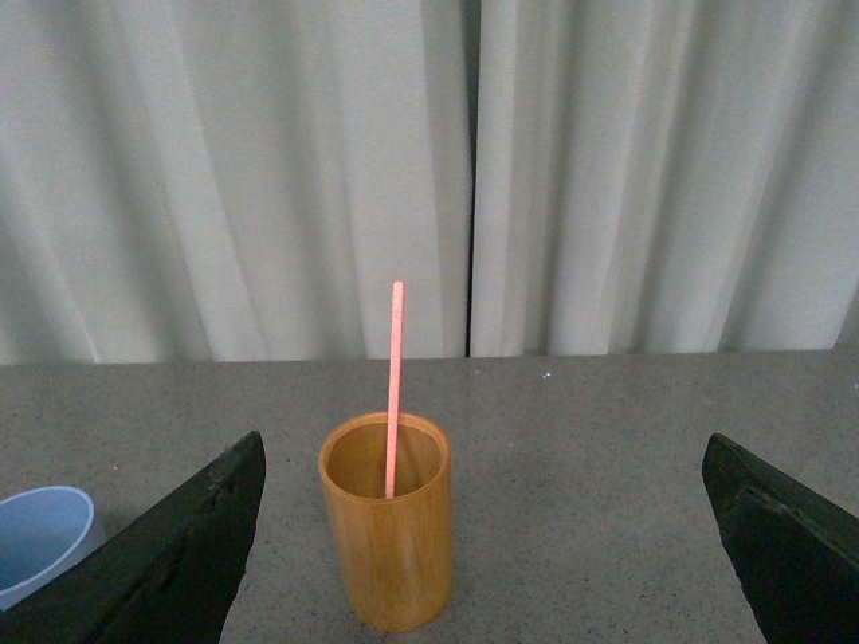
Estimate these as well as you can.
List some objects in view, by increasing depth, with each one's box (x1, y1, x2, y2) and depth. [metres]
- orange cup: [318, 412, 452, 632]; 0.319 m
- pink straw: [385, 280, 404, 499]; 0.355 m
- blue bowl: [0, 486, 106, 610]; 0.355 m

